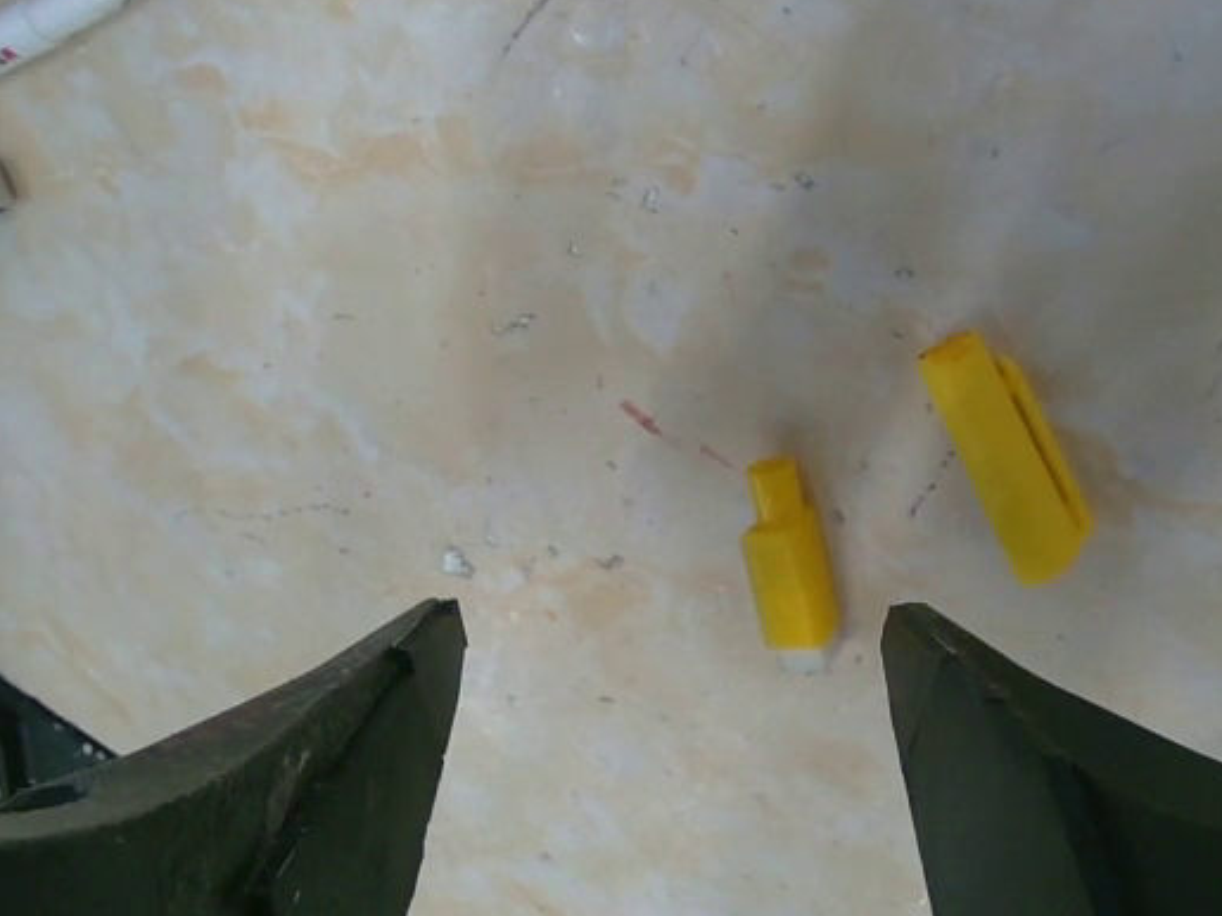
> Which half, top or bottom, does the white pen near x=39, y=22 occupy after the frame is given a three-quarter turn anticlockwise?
top
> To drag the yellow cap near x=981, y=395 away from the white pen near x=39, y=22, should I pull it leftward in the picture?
no
